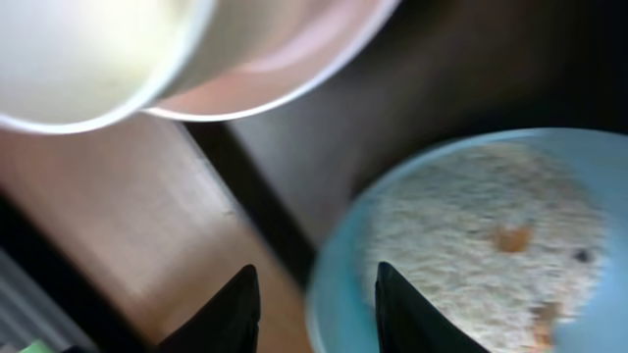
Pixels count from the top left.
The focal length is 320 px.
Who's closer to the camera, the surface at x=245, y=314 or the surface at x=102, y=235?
the surface at x=245, y=314
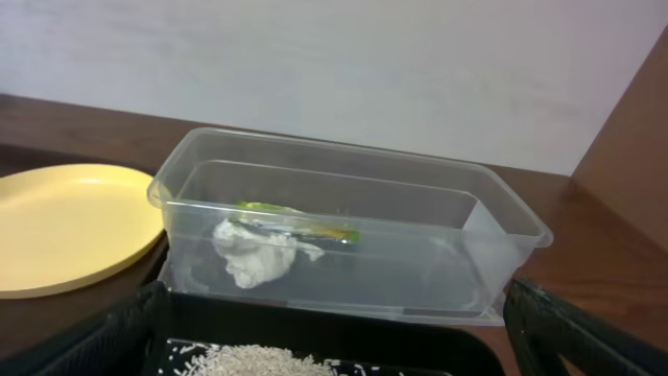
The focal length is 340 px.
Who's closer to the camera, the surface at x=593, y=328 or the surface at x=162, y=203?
the surface at x=593, y=328
